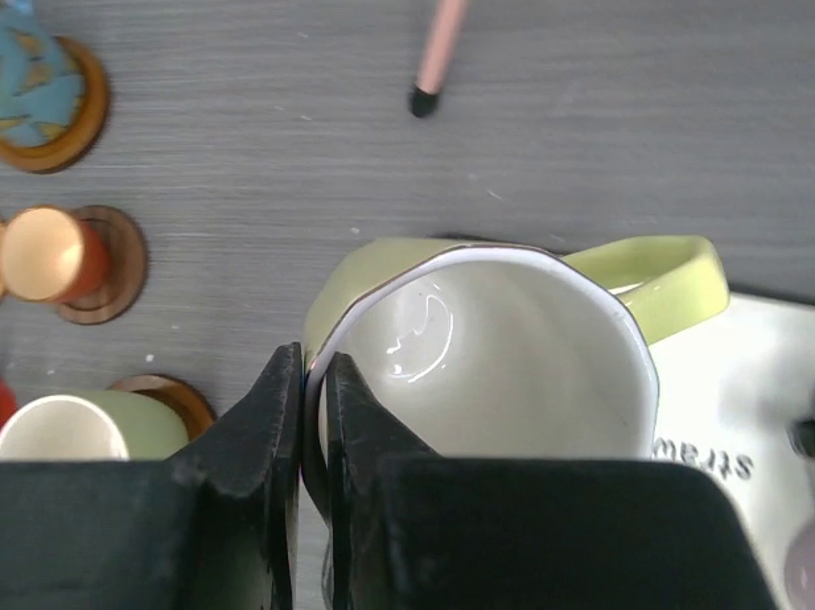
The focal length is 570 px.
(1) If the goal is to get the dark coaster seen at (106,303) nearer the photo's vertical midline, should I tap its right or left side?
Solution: Left.
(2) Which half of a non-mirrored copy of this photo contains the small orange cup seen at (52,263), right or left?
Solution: Left.
